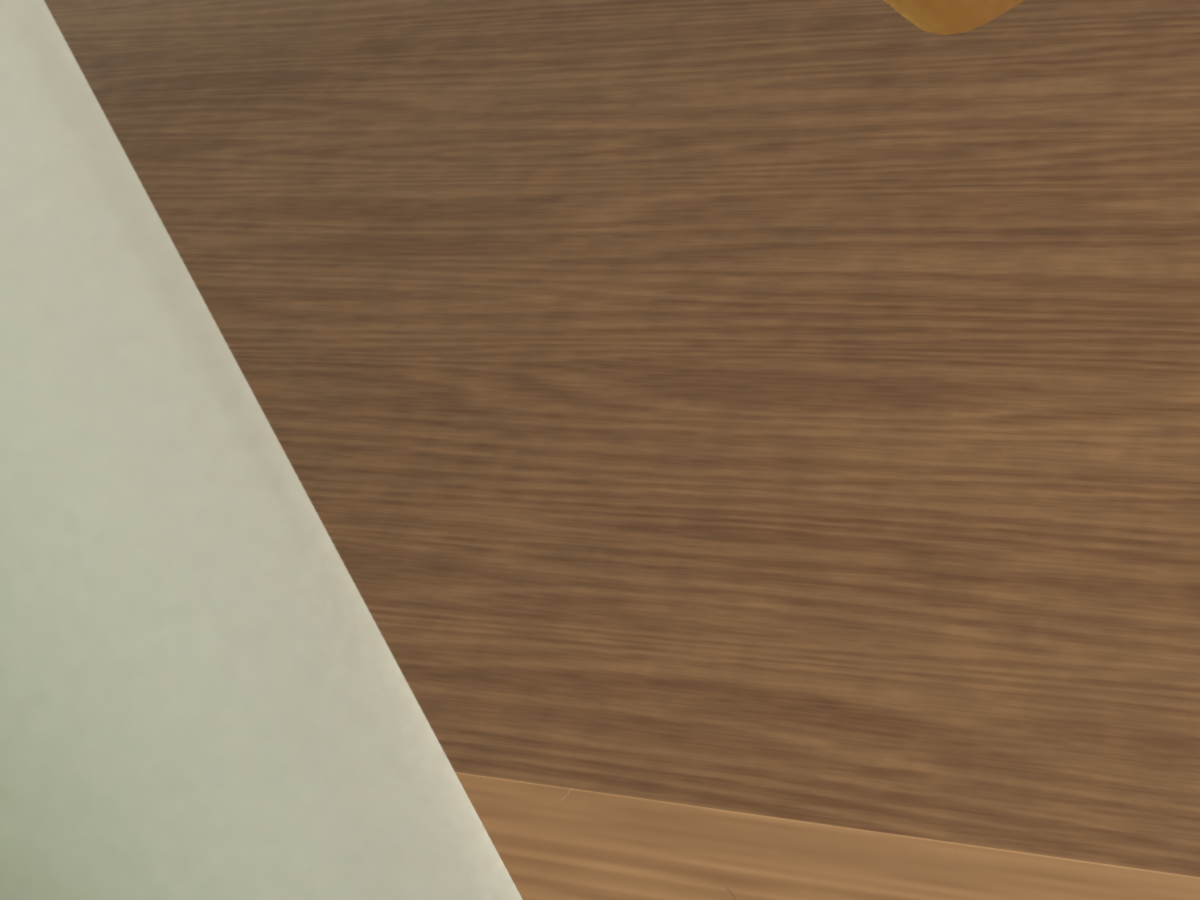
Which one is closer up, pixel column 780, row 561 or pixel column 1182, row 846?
Pixel column 1182, row 846
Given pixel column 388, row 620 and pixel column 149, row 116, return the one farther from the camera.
Pixel column 149, row 116
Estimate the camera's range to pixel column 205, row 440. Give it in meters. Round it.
Approximately 0.2 m
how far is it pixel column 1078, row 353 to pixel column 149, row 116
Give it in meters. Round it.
Approximately 1.5 m
